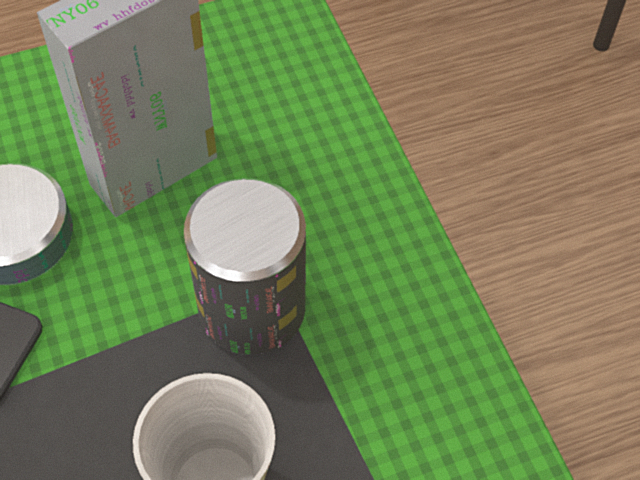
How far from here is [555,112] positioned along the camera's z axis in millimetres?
1673

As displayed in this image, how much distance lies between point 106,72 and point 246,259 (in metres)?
0.147

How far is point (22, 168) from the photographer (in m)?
0.742

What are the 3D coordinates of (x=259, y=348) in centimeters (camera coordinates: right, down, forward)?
(-4.0, 7.2, 69.5)

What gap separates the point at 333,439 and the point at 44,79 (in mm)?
376

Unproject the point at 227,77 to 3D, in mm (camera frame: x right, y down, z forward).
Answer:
(-74, -130, 834)

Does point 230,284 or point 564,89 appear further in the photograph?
point 564,89

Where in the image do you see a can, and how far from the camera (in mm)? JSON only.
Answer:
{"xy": [248, 264], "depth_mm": 617}

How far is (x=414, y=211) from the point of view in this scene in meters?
0.770

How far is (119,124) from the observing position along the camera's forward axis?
0.688 meters

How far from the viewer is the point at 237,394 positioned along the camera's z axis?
24.01 inches

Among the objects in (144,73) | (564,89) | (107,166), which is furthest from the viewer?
(564,89)

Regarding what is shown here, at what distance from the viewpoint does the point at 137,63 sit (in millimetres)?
656

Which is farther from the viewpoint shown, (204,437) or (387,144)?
(387,144)

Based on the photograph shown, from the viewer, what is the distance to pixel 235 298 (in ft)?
2.082

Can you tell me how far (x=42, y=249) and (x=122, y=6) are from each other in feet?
0.606

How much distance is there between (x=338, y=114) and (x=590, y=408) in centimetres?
76.2

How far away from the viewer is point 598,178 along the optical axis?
1.607 m
